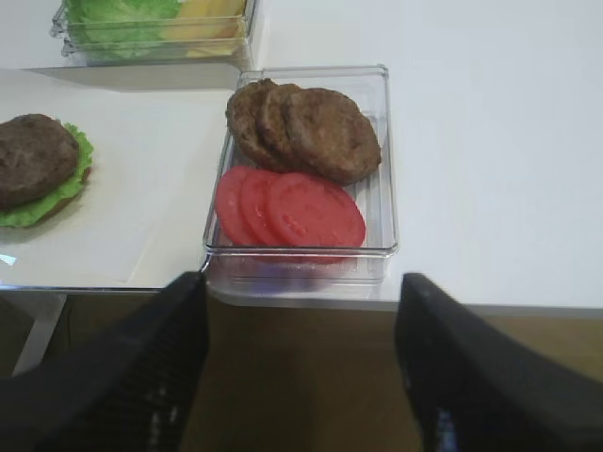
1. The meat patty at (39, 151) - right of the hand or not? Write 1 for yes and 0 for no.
0
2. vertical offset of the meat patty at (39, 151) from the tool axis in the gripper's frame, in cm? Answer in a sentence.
Shift 2.7 cm down.
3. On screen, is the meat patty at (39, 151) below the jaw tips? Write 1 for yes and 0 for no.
0.
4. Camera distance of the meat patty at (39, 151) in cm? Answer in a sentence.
That's 38.6 cm.
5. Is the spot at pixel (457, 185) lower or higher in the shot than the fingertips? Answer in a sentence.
In the shot, the spot at pixel (457, 185) appears higher than the fingertips.
